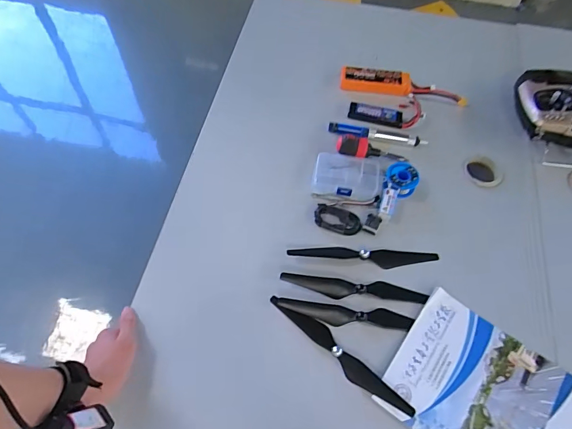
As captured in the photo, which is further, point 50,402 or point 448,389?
point 448,389

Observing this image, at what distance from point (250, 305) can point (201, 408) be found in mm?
148

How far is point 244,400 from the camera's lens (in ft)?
1.762

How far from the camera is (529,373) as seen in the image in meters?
0.532

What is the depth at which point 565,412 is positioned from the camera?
508 millimetres

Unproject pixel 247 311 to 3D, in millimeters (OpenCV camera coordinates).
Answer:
(-56, 141, 581)

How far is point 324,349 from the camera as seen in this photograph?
549mm

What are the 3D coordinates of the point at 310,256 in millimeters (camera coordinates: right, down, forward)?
(37, 63, 600)

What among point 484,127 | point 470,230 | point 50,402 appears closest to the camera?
point 50,402

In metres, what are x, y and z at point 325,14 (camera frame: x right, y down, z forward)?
(0.084, -0.422, 0.845)

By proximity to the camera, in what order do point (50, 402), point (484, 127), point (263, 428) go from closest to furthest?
point (50, 402) < point (263, 428) < point (484, 127)

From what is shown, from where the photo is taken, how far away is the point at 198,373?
1.814ft

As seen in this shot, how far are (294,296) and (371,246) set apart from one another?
0.143 meters

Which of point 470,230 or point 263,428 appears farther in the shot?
point 470,230

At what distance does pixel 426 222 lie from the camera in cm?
64.2

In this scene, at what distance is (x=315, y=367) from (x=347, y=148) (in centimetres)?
35.5

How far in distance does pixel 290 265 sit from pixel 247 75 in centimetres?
43.6

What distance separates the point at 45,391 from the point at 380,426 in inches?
15.01

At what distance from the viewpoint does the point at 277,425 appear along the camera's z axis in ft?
1.706

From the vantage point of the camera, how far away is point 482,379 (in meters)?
0.529

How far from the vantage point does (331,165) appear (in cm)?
68.5

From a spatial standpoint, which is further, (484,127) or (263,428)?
(484,127)

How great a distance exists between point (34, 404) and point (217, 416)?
22.9 centimetres
